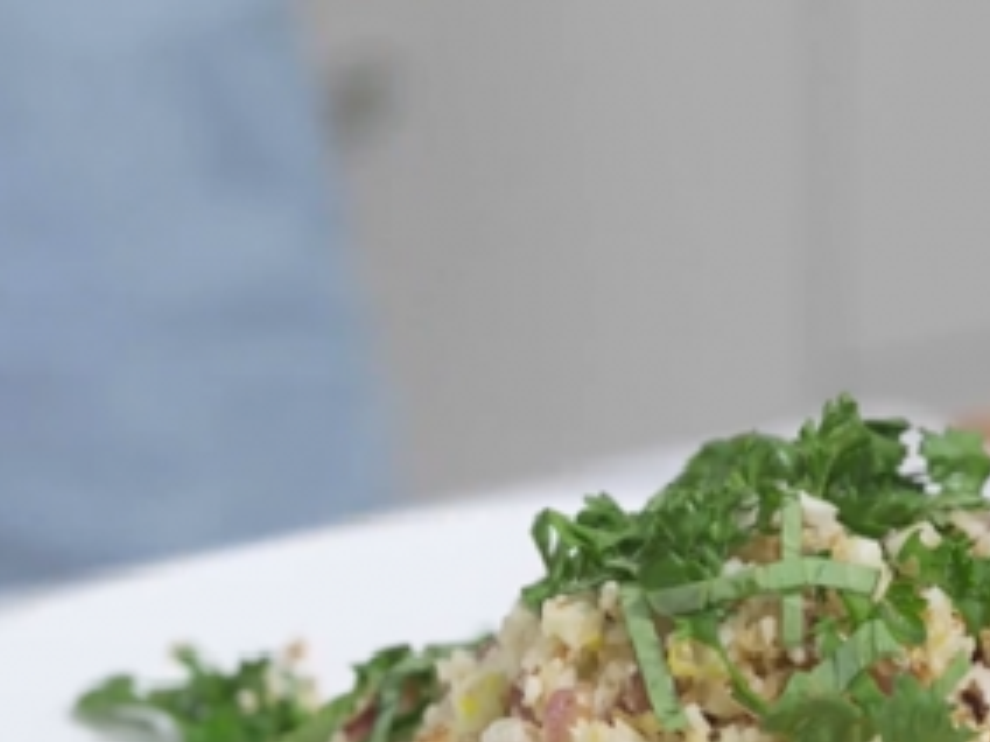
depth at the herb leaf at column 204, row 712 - 49.6 cm.
